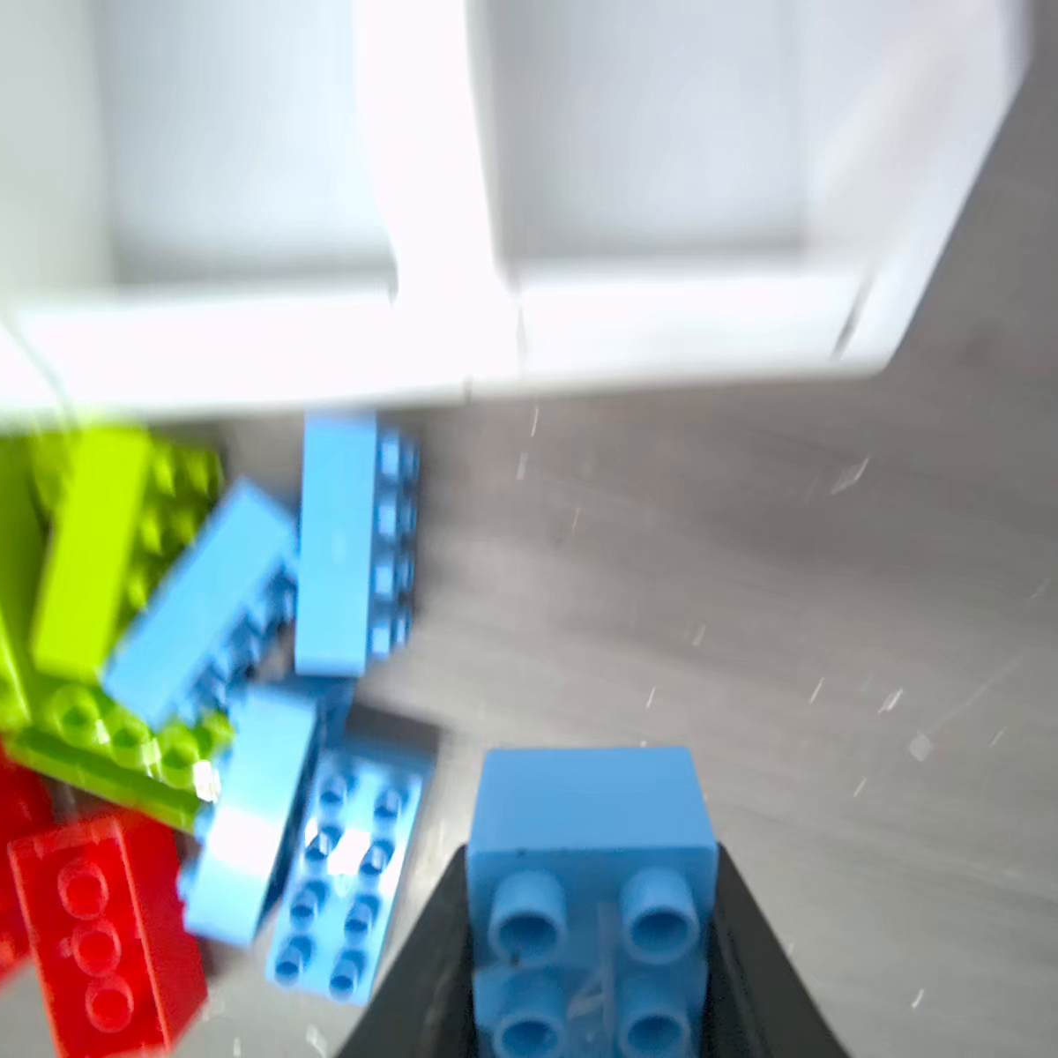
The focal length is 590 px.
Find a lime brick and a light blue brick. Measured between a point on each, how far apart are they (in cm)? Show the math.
Lime brick: pixel (143, 487), depth: about 16.1 cm
Light blue brick: pixel (189, 648), depth: about 16.2 cm
Difference in the image plane: about 4.3 cm
Depth difference = 16.2 - 16.1 = 0.1 cm
Distance = sqrt(difference in the image plane^2 + depth difference^2) = sqrt(4.3^2 + 0.1^2) = 4.3 cm
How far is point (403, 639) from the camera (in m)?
0.184
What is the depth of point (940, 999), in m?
0.202
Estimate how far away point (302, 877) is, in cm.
17.4
